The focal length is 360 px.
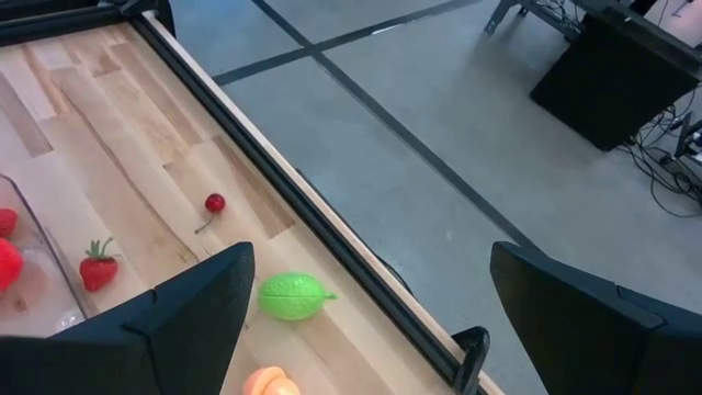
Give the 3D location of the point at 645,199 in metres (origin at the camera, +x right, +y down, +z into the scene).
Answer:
(1.759, 0.016, 2.099)

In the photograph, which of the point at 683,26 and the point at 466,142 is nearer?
the point at 466,142

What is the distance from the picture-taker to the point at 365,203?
1567mm

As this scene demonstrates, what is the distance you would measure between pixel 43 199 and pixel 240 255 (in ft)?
1.412

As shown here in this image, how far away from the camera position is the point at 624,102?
2042 mm

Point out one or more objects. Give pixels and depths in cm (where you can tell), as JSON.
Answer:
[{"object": "green fruit", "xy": [293, 296], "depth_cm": 36.2}, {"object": "strawberry", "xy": [98, 269], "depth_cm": 34.5}, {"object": "cherry", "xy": [214, 203], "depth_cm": 42.4}, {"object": "peach-coloured fruit", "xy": [270, 385]}]

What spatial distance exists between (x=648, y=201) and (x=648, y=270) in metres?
0.537

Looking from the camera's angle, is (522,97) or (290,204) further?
(522,97)

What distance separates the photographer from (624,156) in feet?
7.490

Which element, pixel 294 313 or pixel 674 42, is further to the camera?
pixel 674 42

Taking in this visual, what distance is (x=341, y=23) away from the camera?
2.293m

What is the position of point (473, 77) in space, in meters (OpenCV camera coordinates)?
(0.811, -0.778, 2.327)

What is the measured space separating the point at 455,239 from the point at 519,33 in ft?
7.015

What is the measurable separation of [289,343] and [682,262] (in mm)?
2379

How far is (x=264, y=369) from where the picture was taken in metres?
0.325

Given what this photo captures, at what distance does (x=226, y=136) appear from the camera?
502 mm

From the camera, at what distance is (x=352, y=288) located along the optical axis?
0.426m

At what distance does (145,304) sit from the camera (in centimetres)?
6.6
